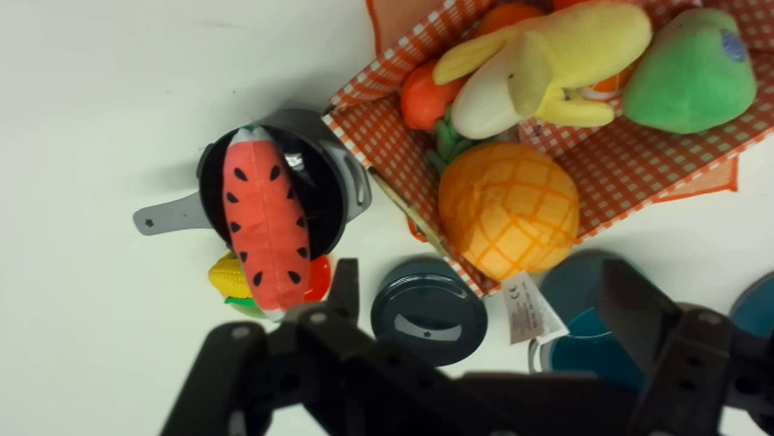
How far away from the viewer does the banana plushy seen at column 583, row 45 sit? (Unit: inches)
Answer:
about 9.9 inches
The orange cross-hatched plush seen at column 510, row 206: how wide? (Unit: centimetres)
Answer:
about 8.9 centimetres
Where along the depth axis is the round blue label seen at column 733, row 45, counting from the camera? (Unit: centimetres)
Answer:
about 25.4 centimetres
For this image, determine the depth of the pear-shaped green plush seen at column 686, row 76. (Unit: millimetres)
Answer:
about 257 millimetres
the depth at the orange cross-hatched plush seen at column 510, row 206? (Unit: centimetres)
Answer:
about 26.1 centimetres
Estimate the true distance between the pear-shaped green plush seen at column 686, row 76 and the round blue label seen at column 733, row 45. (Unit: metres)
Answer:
about 0.030 metres
